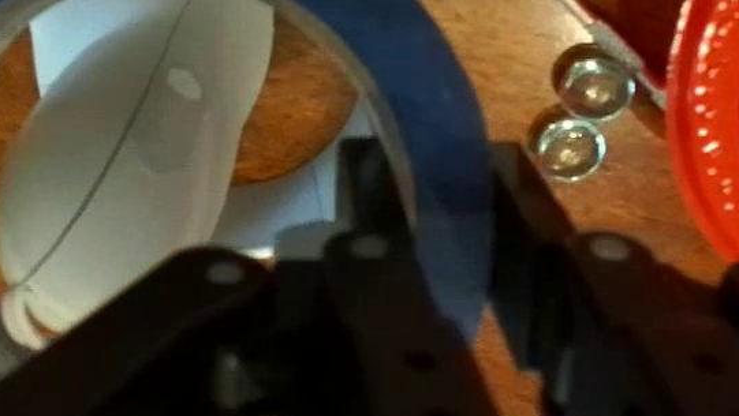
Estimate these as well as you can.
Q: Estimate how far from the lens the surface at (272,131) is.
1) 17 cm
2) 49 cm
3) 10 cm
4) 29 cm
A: 4) 29 cm
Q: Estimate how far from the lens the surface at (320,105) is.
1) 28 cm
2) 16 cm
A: 1) 28 cm
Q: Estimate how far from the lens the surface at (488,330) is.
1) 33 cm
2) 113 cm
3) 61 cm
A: 1) 33 cm
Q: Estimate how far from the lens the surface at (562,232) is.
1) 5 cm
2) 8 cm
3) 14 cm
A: 3) 14 cm
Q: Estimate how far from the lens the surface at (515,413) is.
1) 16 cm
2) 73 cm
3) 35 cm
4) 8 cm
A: 3) 35 cm
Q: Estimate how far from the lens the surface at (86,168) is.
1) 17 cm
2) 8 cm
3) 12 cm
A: 1) 17 cm
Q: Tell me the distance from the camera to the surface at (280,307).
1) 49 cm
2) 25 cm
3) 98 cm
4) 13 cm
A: 4) 13 cm
